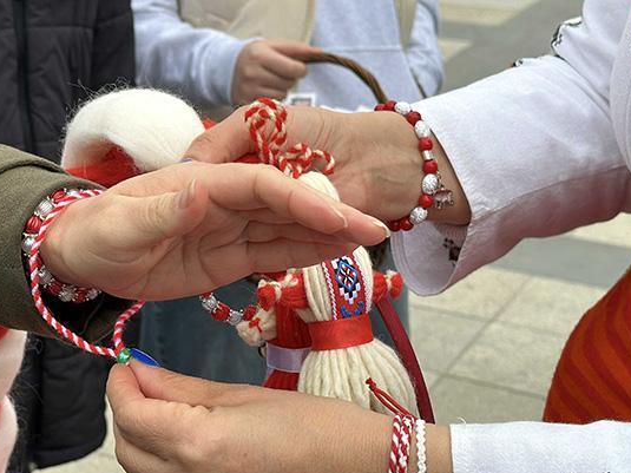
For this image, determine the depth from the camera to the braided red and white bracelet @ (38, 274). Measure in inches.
Roughly 34.6 inches
